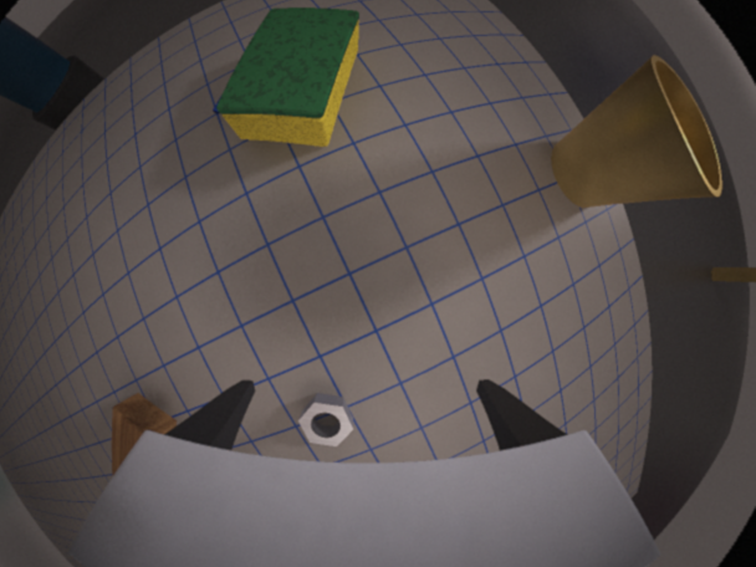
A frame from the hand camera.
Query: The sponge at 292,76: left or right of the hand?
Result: Left.
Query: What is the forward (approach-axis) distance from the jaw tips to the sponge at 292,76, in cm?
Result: 5.3 cm.
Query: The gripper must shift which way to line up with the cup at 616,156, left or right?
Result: Right.
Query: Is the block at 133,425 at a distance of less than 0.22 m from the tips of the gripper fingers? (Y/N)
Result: Y.
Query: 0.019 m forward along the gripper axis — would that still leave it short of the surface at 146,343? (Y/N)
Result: Y.
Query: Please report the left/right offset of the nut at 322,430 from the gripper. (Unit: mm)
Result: 24 mm to the left.
